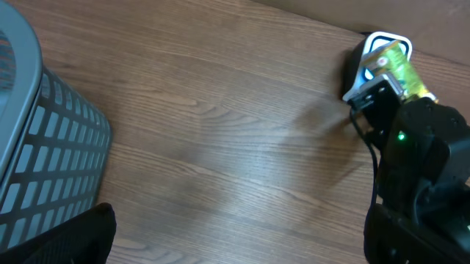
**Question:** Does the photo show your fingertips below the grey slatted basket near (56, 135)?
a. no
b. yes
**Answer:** b

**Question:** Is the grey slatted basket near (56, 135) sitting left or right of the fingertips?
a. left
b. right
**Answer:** a

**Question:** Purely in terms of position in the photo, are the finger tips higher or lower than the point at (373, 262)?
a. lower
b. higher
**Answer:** b

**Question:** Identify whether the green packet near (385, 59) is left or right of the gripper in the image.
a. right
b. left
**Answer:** a

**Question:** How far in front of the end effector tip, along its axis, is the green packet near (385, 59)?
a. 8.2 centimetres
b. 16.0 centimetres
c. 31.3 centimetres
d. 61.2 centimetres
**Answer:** c

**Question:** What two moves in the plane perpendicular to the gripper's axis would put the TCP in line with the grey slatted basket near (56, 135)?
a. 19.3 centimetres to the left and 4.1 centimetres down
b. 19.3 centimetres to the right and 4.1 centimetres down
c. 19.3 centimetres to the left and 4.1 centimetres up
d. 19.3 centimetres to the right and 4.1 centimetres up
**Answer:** a

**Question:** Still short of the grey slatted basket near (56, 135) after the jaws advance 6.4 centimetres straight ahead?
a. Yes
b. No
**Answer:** a

